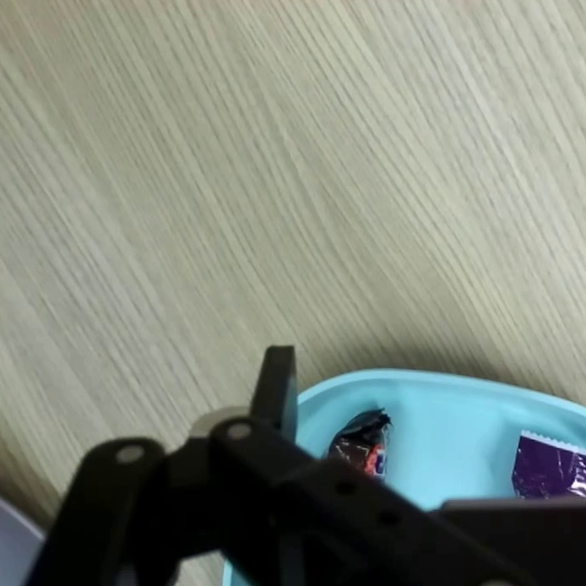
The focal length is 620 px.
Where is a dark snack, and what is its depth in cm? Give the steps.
Pixel: (362, 443)
Edges: (334, 436), (385, 444)
Apparent size = sqrt((385 - 334)**2 + (444 - 436)**2) = 52 px
Physical size ~ 2.3 cm
Depth = focal length * physical size / apparent size = 620 * 2.3 / 52 = 27.4 cm
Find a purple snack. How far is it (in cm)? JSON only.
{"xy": [561, 466], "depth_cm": 27.4}
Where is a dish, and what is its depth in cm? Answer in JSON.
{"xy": [455, 423], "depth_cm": 28.8}
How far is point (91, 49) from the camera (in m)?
0.270
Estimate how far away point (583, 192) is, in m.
0.271
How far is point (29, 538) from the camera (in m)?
0.296
